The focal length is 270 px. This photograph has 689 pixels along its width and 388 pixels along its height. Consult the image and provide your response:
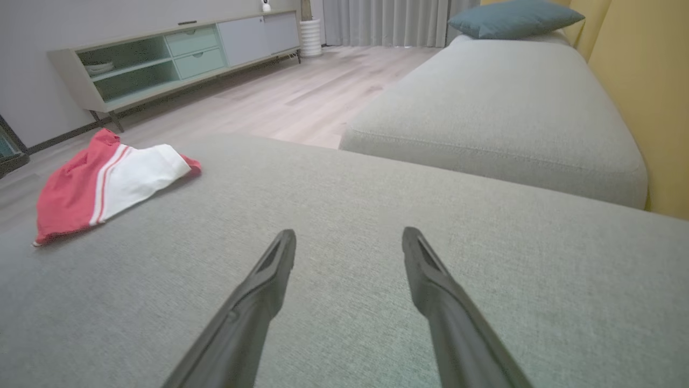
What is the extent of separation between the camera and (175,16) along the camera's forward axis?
205.4 centimetres

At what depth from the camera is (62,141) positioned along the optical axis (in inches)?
65.19

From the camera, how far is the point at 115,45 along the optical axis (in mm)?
1684

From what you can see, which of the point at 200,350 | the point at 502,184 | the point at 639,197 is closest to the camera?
the point at 200,350

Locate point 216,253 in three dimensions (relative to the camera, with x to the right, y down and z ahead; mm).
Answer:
(-122, 36, 251)

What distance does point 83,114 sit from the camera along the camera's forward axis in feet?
5.563

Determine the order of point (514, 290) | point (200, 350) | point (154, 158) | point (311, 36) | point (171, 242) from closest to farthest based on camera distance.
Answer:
point (200, 350)
point (514, 290)
point (171, 242)
point (154, 158)
point (311, 36)

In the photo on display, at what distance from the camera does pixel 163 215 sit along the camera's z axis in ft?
1.009

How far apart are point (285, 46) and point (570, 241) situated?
3154mm

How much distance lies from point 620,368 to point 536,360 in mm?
48

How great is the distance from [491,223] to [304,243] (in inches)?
7.00

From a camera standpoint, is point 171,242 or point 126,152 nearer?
point 171,242

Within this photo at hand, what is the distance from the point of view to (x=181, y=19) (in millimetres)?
2096

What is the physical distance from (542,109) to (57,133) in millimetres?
2505

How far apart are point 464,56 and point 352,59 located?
233.5 cm

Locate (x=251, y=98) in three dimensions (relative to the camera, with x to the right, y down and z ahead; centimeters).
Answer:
(-72.3, -90.0, 203.1)

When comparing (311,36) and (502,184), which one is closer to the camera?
(502,184)

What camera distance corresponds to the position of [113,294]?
229 mm

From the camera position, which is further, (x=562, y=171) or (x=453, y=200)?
(x=562, y=171)

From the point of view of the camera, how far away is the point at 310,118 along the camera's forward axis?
158.8 cm

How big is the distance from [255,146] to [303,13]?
3.385 meters

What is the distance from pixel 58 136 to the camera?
5.298 ft

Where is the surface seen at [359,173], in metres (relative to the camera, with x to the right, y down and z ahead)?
(0.019, -0.056, 0.353)
